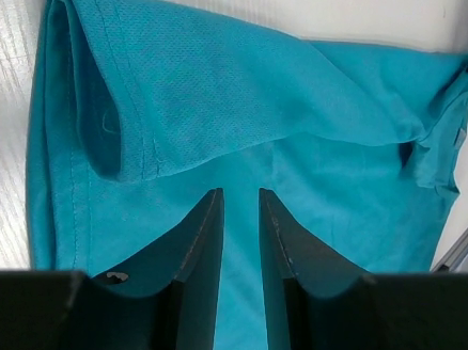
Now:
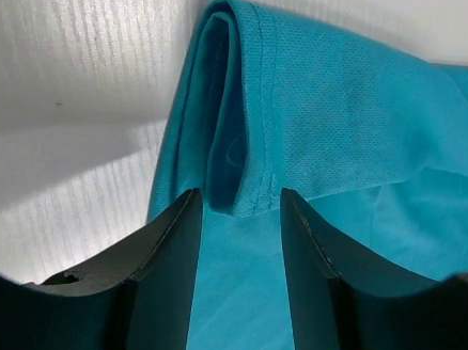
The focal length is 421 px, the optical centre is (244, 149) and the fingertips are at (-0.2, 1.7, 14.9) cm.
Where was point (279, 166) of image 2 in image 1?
[159, 133]
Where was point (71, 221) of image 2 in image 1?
out of view
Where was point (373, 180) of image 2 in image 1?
[253, 138]
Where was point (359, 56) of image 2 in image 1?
[209, 27]
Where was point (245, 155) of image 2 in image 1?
[119, 122]
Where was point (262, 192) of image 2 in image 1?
[147, 157]
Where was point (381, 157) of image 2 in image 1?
[254, 114]
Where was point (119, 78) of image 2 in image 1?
out of view
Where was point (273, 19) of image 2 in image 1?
out of view
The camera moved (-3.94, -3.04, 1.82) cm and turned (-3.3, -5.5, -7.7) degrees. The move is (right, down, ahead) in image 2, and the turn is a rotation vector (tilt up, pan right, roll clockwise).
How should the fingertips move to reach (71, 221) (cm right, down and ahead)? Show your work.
In image 1: out of view, so can't triangulate
Depth ≈ 15.7 cm
Right of the camera = (x - centre x) · depth / focal length = (71 - 244) · 15.7 / 421 = -6.5 cm
Down from the camera = (y - centre y) · depth / focal length = (221 - 149) · 15.7 / 421 = 2.7 cm
Offset = (right, down, depth) - fingertips = (-6.5, 2.7, 15.7) - (-0.2, 1.7, 14.9) = (-6.3, 1.0, 0.8) cm
If I closed now, would that point be between the fingertips? no
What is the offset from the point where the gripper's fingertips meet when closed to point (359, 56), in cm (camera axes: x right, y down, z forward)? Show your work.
In image 1: (209, 27)
Lens distortion: small
With the camera's turn undone = (209, 27) rotated by (3.3, 5.5, 7.7) degrees = (268, 0)
Parallax in x = 268 - 359 = -91 px
Pixels from centre = 268 - 244 = 24 px
Depth = (focal length · move right - pixels from centre · move ahead) / parallax = (421 · (-3.94) - 24 · 1.82) / (-91) = (-1658.74 - 43.68) / (-91) = -1702.42 / (-91) = 18.7 cm
Right of the camera = (x - centre x) · depth / focal length = (359 - 244) · 18.7 / 421 = 5.1 cm
Down from the camera = (y - centre y) · depth / focal length = (56 - 149) · 18.7 / 421 = -4.1 cm
Offset = (right, down, depth) - fingertips = (5.1, -4.1, 18.7) - (-0.2, 1.7, 14.9) = (5.3, -5.8, 3.8) cm
If I closed now, would that point be between the fingertips? no
